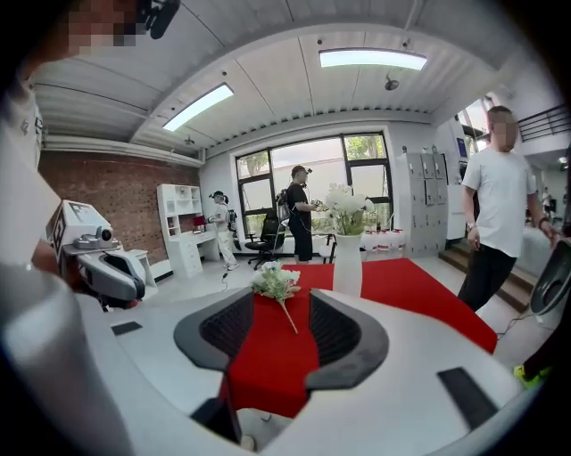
What's the distance from my viewpoint to the surface at (240, 276)? In m, please. Reply in plain English. Answer: It's 2.33 metres away.
Quick one: depth of the surface at (208, 251)? In m, please. Reply in plain English. Answer: Roughly 3.29 metres.
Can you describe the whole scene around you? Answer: You are in a bright room with a white ceiling, strip lights, a large dark-framed window and a brick wall on the left. A table with a red cloth is in front of you, with a vase of white flowers and a loose flower stem near your dark gripper jaws. Several people are around the room, including one in a white T-shirt on the right and one in dark clothes near the window.
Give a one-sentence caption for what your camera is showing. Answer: A wide fisheye view of a bright white room with several people standing around and a red-covered table holding white flowers.
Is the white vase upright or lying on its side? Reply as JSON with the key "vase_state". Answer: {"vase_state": "upright"}
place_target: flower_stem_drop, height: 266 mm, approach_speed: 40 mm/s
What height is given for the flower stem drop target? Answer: The height given for the flower stem drop target is 266 mm.
